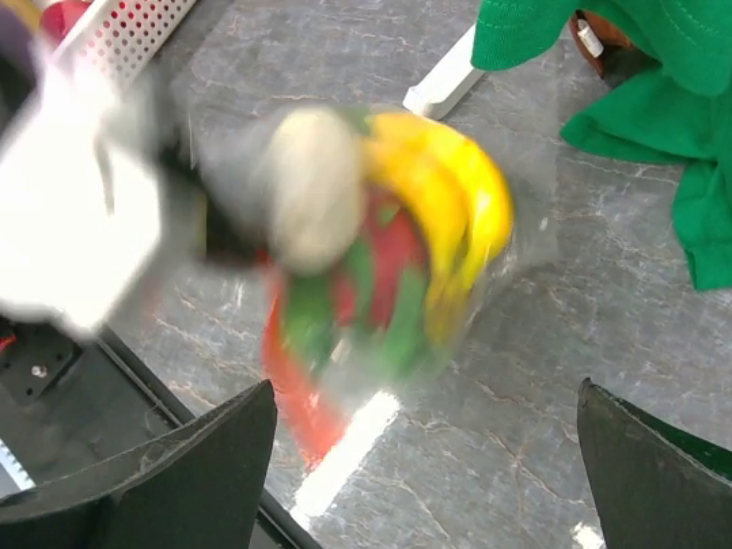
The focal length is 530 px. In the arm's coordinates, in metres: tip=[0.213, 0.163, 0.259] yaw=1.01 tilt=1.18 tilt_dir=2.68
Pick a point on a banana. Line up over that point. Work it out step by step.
Banana: at (493, 201)
Spot straight below the gripper: (506, 452)
Offset right in the image ≈ 0.005 m, ignoring height (the point only appears left of the landing spot because of the viewpoint)
Offset up in the image ≈ 0.157 m
Image right, in the arm's axes = (cos(yaw), sin(yaw)) = (cos(1.01), sin(1.01)) = (0.532, 0.847)
Image up, in the arm's axes = (-sin(yaw), cos(yaw)) = (-0.847, 0.532)
Move = offset right × image right + offset up × image up = 0.005 × (0.532, 0.847) + 0.157 × (-0.847, 0.532) = (-0.130, 0.088) m
Target = tip + move = (0.213, 0.163) + (-0.130, 0.088) = (0.083, 0.251) m
Distance to move = √((-0.130)² + 0.088²) = 0.157 m
Lined up before moving (within 0.02 m)? 0.157 ≥ 0.02, so no
